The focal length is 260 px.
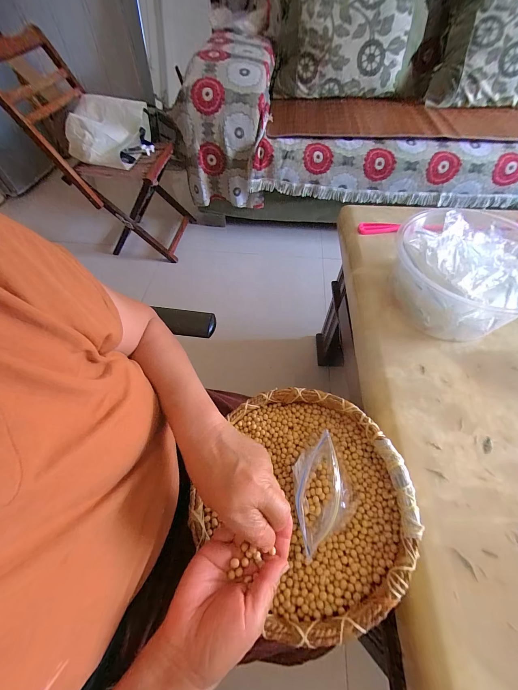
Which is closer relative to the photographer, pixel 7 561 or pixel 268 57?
pixel 7 561

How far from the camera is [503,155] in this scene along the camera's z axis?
0.957 m

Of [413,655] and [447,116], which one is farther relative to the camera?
[447,116]

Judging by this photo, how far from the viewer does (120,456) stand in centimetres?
24.2

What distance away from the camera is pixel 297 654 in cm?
30.3

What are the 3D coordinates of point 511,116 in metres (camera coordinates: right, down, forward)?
(1.040, -0.945, 1.085)

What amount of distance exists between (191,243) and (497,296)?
4.196 feet

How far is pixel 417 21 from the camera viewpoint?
94.1cm

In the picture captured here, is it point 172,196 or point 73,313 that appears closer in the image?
point 73,313

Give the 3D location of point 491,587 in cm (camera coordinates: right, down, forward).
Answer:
(23.5, 24.6, 26.6)

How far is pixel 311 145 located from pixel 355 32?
1.590 feet

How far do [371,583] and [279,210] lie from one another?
4.304 ft

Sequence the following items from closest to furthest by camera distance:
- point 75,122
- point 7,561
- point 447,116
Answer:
point 7,561 < point 75,122 < point 447,116

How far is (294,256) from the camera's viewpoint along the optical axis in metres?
1.316

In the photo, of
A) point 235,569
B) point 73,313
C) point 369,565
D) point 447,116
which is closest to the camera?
point 73,313

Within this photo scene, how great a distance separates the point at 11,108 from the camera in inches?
30.34

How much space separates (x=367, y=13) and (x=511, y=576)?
161.9 cm

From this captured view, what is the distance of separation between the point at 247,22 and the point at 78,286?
1174 mm

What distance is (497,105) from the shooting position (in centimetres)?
105.9

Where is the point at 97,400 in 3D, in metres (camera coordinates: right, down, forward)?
(-0.141, 0.048, 0.230)

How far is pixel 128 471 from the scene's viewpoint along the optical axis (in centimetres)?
25.2

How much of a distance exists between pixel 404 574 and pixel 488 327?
1.176 feet

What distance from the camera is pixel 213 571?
0.800 feet
